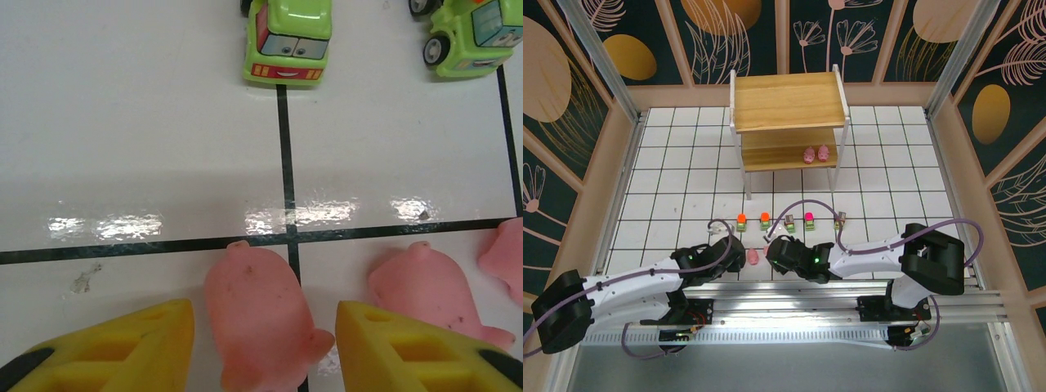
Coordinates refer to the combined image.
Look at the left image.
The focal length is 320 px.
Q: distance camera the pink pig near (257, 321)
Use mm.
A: 87 millimeters
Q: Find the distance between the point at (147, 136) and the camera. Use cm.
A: 11.3 centimeters
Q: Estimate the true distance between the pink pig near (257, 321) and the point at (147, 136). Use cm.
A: 7.2 centimeters
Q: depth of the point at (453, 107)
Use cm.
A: 13.5 centimeters
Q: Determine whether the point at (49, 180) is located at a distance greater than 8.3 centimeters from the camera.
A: Yes
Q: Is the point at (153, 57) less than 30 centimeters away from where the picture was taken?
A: Yes
